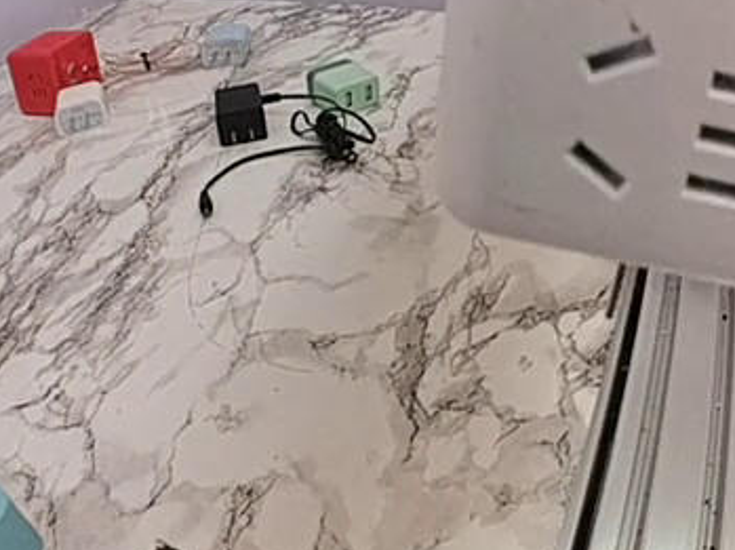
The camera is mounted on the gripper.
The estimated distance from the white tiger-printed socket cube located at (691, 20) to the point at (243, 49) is 608mm.
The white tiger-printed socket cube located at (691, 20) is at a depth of 63mm.
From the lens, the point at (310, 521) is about 260mm away.
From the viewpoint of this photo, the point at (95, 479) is 282mm away.
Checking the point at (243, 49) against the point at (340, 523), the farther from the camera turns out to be the point at (243, 49).
